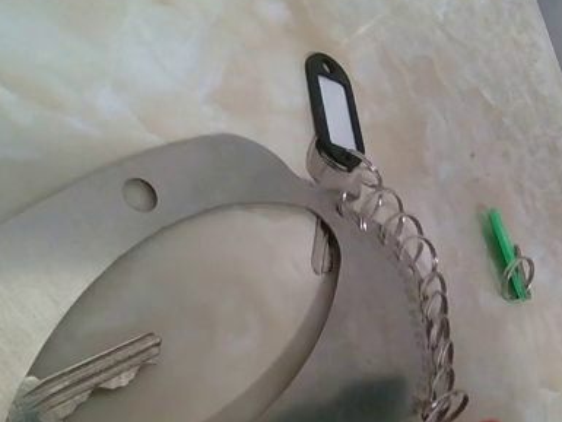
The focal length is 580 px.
Question: Let me know the depth of the black tag @ (335,107). A rough figure will do. Write numbers in words.
Answer: Twenty-two centimetres.

Question: Find the depth of the spot at (368,194). A rough figure will do. Write numbers in words.
Answer: Twenty-two centimetres.

Question: Would you say the spot at (259,319) is behind the spot at (283,173), depth-wise, from the camera's view?
Answer: No.

Question: Does the gap between the lens and the table @ (91,12) exceed 20 centimetres?
Answer: No.

Question: depth from camera for the spot at (297,240)
A rough figure will do. Write numbers in words.
Answer: Eighteen centimetres.

